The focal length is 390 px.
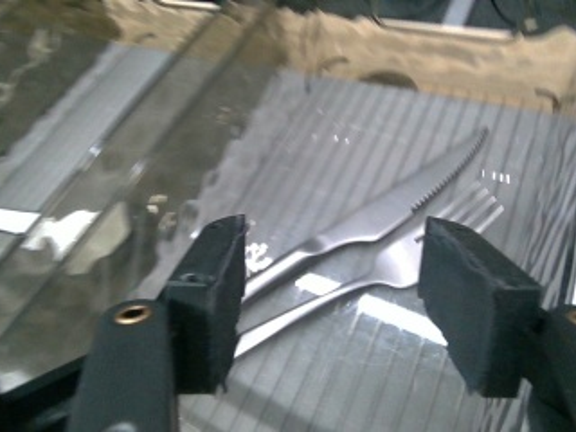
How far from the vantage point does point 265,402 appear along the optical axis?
0.567ft

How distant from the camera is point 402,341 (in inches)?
6.88

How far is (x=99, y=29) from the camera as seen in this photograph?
31.9 cm

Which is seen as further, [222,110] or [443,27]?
[443,27]

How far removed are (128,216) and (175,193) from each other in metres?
0.026

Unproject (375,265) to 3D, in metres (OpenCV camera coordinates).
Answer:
(0.043, 0.025, 0.193)

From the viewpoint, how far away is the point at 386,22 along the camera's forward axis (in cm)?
24.1

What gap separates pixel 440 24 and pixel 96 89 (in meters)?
0.263

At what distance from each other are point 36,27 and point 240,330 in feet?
0.849

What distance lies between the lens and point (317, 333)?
0.601 ft

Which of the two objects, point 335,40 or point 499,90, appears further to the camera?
point 335,40

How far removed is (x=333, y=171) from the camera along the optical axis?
0.755ft

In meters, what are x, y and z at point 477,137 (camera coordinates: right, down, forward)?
(0.110, -0.045, 0.224)

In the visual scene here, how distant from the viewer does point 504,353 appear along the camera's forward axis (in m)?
0.070

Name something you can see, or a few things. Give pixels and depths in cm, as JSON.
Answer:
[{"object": "steel knife", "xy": [391, 211], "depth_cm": 20.9}, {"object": "steel fork", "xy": [396, 263], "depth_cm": 19.1}]

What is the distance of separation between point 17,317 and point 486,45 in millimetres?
269

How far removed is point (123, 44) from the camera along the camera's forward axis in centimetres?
34.0

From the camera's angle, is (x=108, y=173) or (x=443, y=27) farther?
(x=443, y=27)
